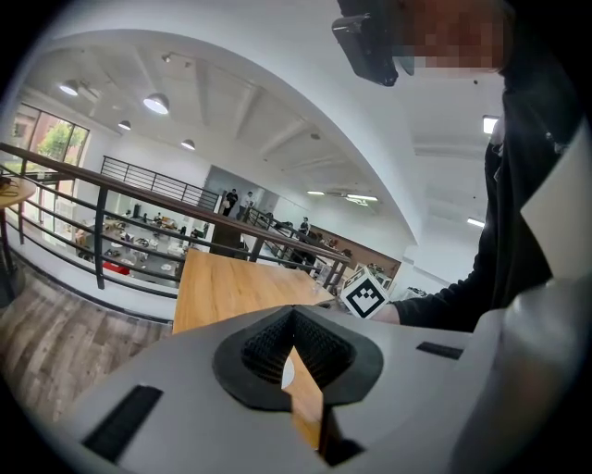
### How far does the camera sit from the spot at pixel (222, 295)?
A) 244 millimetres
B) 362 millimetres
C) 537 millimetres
C

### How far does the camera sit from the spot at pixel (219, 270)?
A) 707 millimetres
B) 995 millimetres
A

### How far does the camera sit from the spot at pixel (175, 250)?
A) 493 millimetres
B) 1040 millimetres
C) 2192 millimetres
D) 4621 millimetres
D

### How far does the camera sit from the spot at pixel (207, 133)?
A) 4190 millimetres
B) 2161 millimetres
A

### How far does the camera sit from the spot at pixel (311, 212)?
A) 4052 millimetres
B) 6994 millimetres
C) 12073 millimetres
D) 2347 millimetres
B

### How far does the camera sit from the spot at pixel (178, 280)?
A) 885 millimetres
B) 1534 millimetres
A

